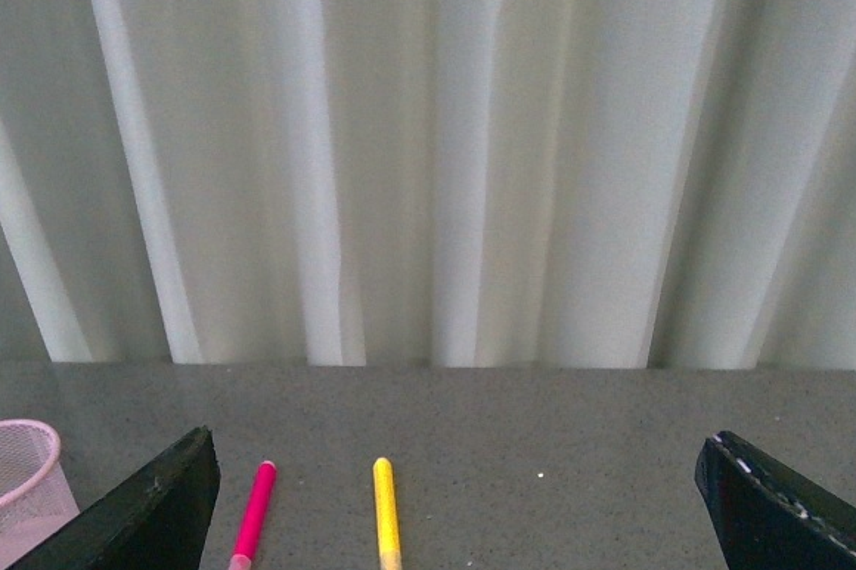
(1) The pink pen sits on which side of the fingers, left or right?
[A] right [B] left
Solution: B
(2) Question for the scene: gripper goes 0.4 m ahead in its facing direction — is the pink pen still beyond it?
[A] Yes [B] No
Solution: B
